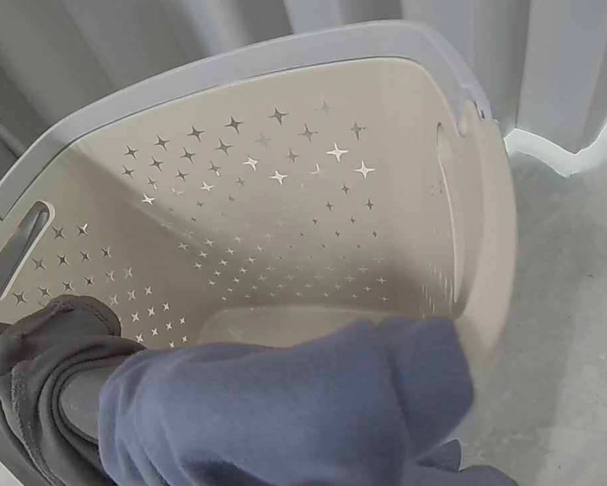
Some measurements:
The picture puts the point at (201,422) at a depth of 7.1 centimetres.
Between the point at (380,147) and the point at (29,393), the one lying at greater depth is the point at (380,147).
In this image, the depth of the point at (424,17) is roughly 51.3 centimetres.
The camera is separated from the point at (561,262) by 45.4 centimetres.
